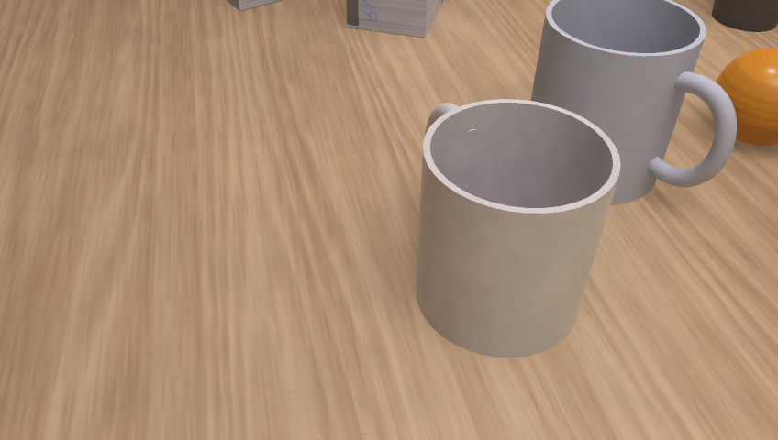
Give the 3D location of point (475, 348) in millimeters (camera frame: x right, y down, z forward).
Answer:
(39, 58, 306)

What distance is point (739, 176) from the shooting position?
16.12 inches

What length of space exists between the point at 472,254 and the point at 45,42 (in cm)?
43.2

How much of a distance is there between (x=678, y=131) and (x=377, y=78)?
0.691ft

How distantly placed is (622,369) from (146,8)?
490 millimetres

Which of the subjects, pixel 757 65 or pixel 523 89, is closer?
pixel 757 65

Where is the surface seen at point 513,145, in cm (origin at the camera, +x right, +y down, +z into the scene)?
(5.9, -3.6, 32.2)

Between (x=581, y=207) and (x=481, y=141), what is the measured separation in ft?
0.26

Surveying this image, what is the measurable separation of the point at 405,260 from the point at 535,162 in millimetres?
84

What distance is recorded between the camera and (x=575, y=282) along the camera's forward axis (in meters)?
0.29

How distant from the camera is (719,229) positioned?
37.3cm

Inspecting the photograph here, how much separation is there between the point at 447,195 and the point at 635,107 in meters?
0.14

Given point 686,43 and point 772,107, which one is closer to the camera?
point 686,43

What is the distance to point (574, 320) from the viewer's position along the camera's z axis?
31.5cm

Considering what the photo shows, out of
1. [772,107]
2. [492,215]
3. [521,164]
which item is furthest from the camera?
[772,107]

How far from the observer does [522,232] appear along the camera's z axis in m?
0.26

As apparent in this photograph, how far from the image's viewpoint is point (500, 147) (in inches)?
12.74

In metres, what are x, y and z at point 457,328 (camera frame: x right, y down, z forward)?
(0.031, 0.049, 0.303)

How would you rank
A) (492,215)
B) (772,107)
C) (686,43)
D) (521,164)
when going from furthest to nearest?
(772,107)
(686,43)
(521,164)
(492,215)

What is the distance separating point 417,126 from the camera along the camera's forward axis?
44.7cm

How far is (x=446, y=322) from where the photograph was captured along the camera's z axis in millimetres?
307

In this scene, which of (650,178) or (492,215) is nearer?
(492,215)

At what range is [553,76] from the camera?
358 mm
